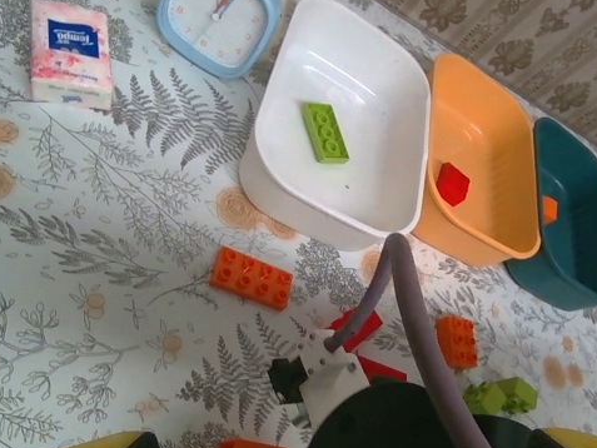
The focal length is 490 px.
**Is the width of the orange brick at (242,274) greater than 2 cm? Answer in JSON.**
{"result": true}

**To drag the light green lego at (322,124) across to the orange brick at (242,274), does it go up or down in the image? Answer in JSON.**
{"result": "down"}

